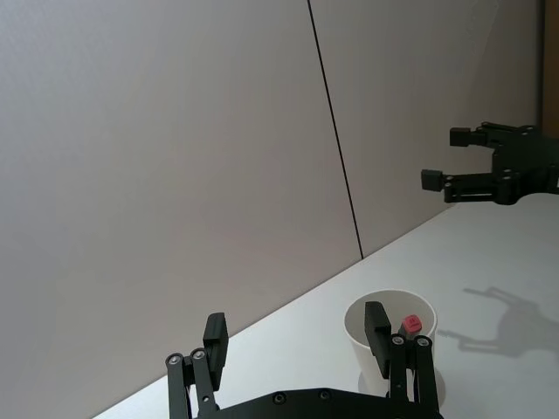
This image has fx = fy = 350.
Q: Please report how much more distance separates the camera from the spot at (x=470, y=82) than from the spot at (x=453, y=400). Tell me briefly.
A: Approximately 12.3 inches.
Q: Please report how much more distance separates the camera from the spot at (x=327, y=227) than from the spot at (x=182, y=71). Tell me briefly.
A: Approximately 6.3 inches.
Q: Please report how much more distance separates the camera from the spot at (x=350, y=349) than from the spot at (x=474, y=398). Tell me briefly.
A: Approximately 3.9 inches.
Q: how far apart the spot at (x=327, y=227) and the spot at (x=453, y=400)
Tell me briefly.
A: ~11.9 inches
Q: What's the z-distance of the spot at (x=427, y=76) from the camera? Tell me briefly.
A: That's 24.2 inches.
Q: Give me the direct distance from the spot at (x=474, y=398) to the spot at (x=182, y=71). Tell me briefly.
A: Roughly 19.4 inches.
